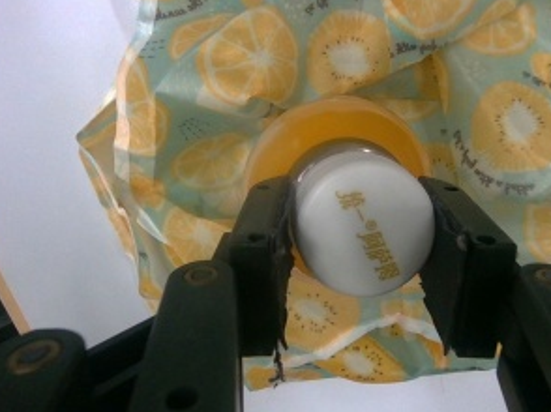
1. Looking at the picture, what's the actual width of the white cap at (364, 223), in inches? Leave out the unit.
1.2
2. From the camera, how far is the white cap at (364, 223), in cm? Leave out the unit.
9.0
